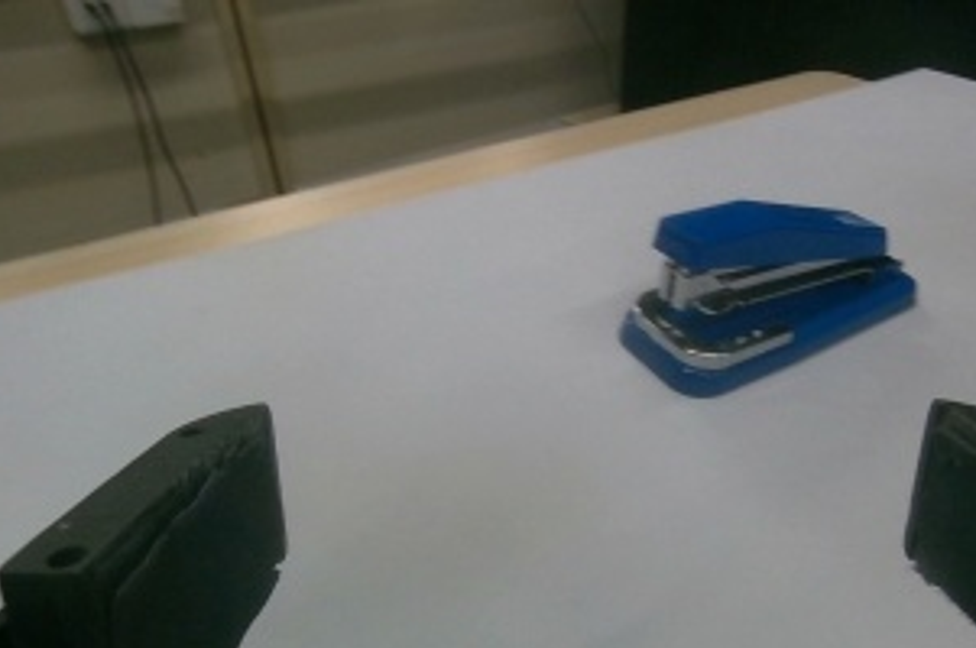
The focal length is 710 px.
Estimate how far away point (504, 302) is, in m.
0.327
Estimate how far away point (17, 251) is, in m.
1.215
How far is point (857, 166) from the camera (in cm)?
43.6
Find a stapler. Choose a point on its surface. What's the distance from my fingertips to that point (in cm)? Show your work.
Where the fingertips would meet: pixel (582, 436), depth ≈ 11.4 cm
Stapler: pixel (783, 280), depth ≈ 28.6 cm
Ahead = object depth - fingertip depth = 28.6 - 11.4 = 17.2 cm
Right of the fingertips ≈ 9.6 cm
Down from the fingertips ≈ -5.2 cm
Total distance = sqrt(ahead^2 + right^2 + down^2) = sqrt(17.2^2 + 9.6^2 + (-5.2)^2) = 20.4 cm
